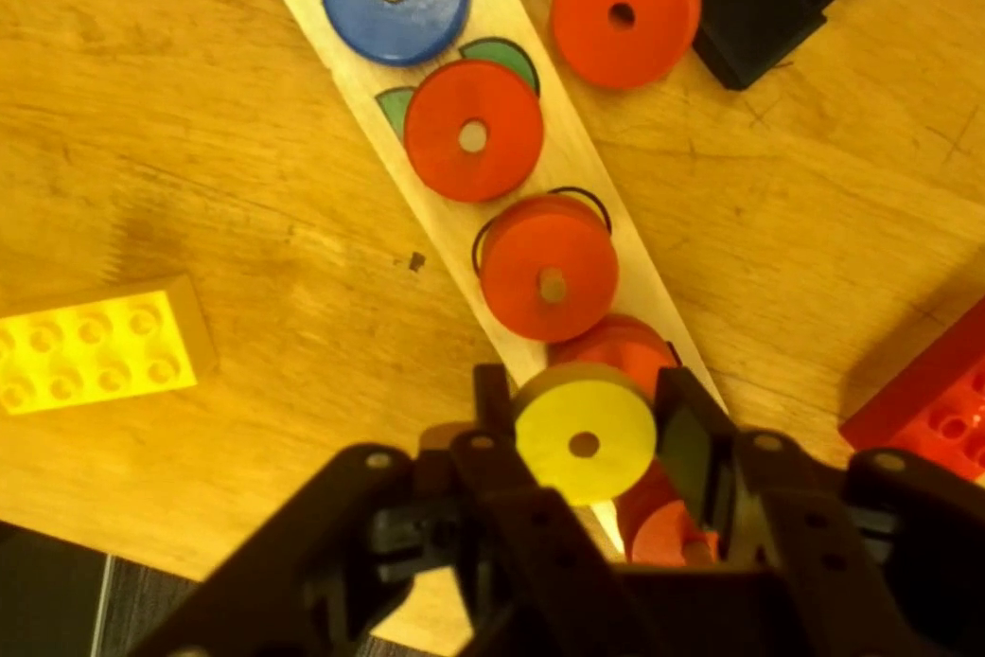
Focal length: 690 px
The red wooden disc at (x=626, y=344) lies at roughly 190 millimeters from the camera.
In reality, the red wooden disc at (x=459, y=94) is 36 millimeters wide.
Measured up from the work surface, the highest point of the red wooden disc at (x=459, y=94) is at 23 millimeters.
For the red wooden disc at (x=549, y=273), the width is 36 millimeters.
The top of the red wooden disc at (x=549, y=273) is 39 millimeters above the work surface.
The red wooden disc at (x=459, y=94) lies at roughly 178 millimeters from the camera.
